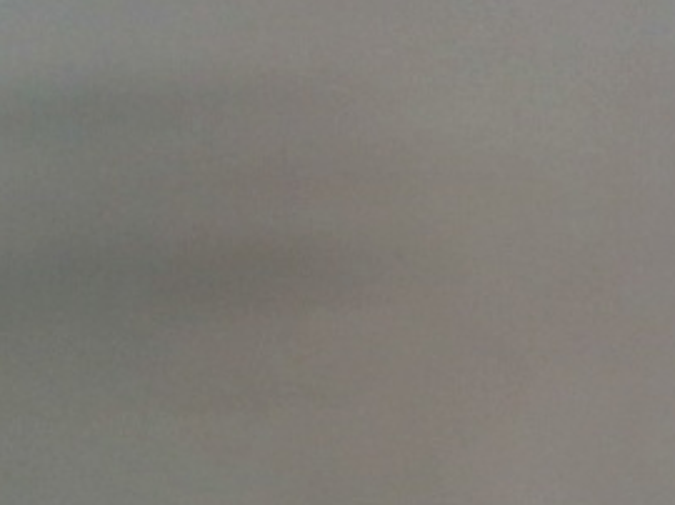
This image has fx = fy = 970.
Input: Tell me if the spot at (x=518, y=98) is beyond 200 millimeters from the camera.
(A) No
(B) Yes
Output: B
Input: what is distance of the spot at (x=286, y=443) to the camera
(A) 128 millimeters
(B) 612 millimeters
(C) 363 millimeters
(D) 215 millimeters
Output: B
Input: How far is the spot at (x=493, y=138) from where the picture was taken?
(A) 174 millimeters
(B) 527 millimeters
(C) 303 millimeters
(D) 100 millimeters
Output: B
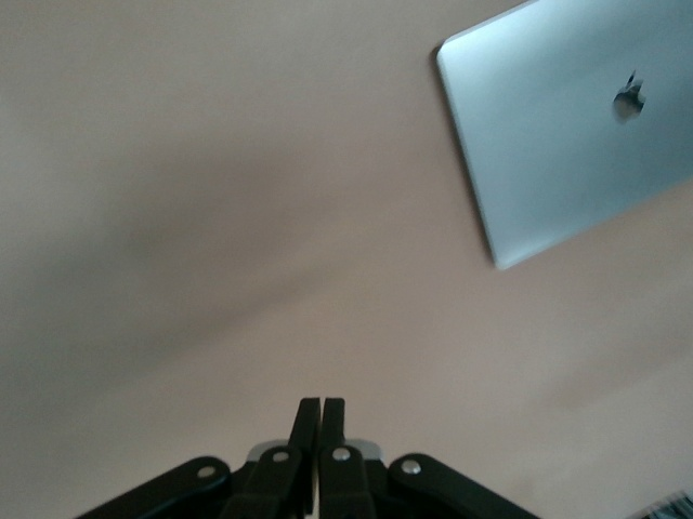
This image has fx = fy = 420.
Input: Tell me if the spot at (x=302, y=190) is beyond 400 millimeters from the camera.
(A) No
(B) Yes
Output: A
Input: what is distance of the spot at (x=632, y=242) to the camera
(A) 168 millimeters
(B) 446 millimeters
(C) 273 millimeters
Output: B
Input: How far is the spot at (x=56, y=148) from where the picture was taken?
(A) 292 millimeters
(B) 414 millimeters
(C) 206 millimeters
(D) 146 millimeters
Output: A
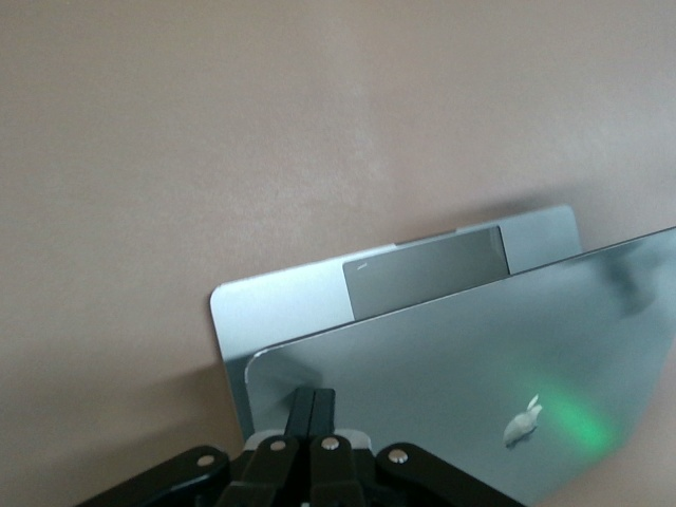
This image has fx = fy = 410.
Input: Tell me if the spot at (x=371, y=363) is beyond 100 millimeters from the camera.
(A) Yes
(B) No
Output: A
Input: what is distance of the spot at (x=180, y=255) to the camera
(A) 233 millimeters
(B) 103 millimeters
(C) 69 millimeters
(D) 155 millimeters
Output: A
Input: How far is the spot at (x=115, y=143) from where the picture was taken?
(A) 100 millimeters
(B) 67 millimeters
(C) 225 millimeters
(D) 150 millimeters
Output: C
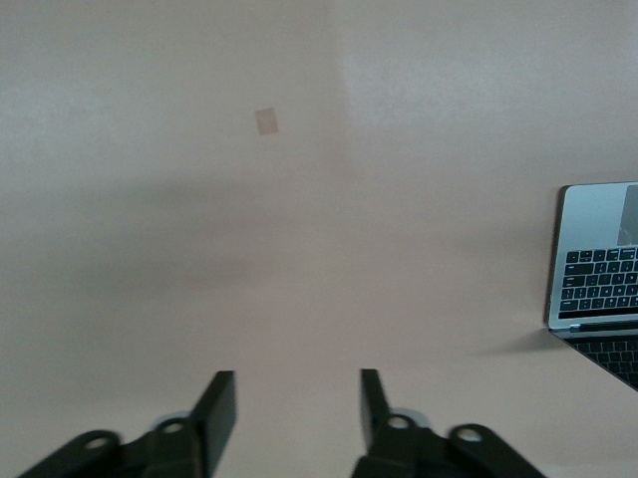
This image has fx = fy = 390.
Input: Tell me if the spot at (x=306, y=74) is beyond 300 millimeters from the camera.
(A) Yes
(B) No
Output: A
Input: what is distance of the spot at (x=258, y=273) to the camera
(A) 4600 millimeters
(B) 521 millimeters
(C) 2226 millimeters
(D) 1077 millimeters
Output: B
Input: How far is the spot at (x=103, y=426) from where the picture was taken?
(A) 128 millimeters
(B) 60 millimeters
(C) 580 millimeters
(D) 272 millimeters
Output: C
